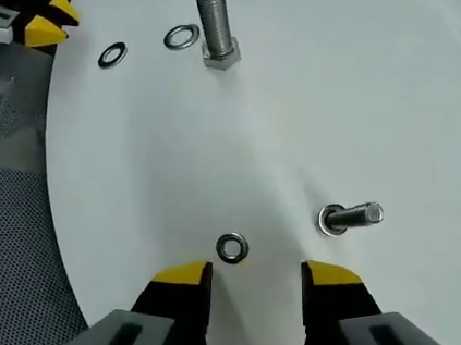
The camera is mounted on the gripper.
Give the small silver metal washer's coordinates in the camera frame, in centimetres, with axes x forward, y right, z down. -> 13.6, -1.0, 5.3
How many centimetres is the small silver threaded stud from the camera along each axis? The axes are x forward, y right, z down; give signed x, y, z. -> 9.6, 4.8, 2.6
